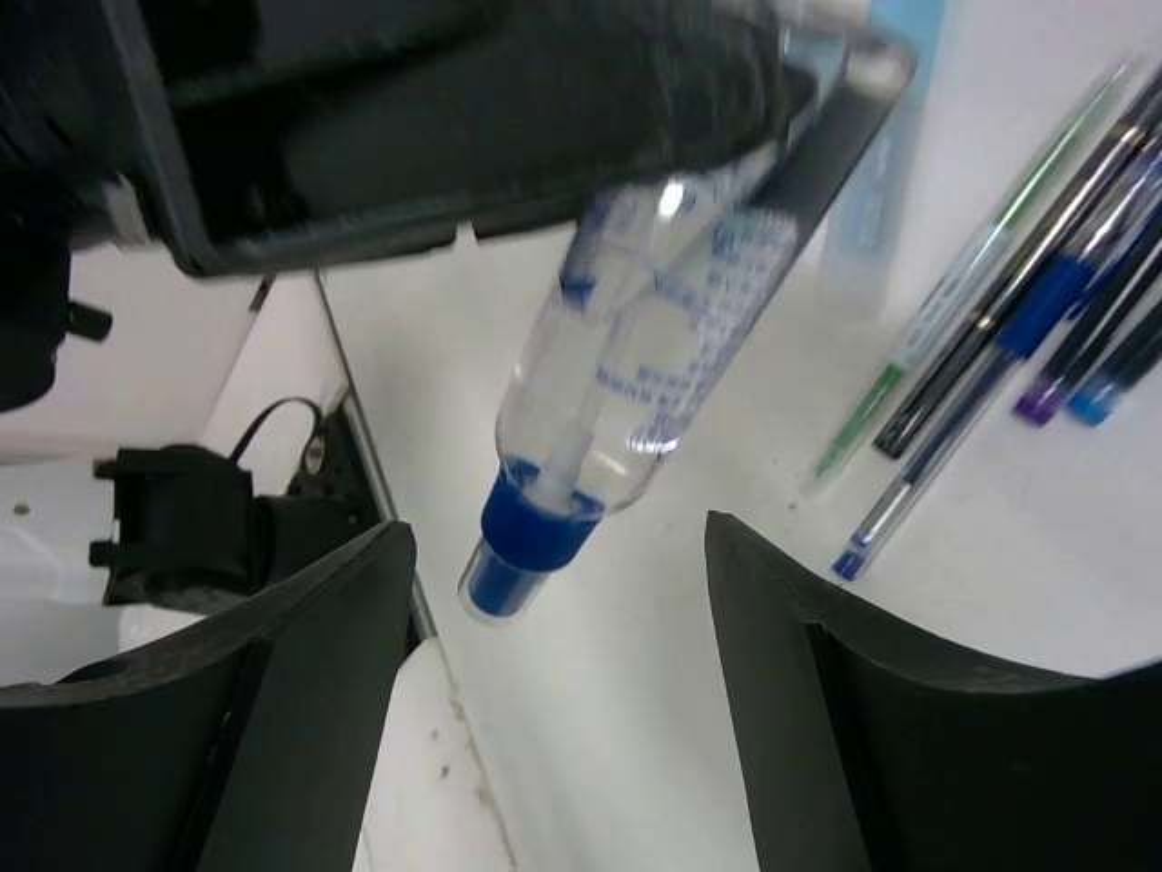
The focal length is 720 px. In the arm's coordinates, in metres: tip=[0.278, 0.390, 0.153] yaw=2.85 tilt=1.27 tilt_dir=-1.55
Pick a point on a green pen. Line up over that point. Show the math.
Green pen: pixel (990, 244)
Where the gripper would land: (559, 533)
Gap right in the image ~ 0.062 m
Gap up in the image ~ 0.089 m
Image right, in the arm's axes = (cos(yaw), sin(yaw)) = (cos(2.85), sin(2.85)) = (-0.958, 0.287)
Image up, in the arm's axes = (-sin(yaw), cos(yaw)) = (-0.287, -0.958)
Move = gap right * image right + gap up * image up = 0.062 * (-0.958, 0.287) + 0.089 * (-0.287, -0.958) = (-0.085, -0.067) m
Goal = tip + move = (0.278, 0.390) + (-0.085, -0.067) = (0.193, 0.323) m
Distance to move = sqrt((-0.085)**2 + (-0.067)**2) = 0.108 m
Lined up to begin with (within 0.02 m)? 0.108 >= 0.02, so no
